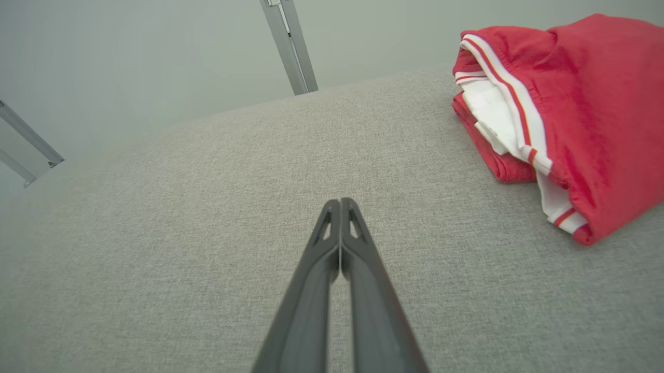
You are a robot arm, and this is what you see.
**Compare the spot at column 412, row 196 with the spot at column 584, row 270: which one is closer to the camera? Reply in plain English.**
That would be the spot at column 584, row 270.

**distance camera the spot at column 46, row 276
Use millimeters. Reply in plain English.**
241 millimetres from the camera.

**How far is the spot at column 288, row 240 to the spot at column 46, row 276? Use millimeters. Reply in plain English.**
About 262 millimetres.

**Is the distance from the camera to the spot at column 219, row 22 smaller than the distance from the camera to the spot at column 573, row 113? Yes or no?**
no

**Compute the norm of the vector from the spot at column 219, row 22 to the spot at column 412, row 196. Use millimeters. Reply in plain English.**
Approximately 686 millimetres.

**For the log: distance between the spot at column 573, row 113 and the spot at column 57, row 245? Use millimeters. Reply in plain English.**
I get 499 millimetres.

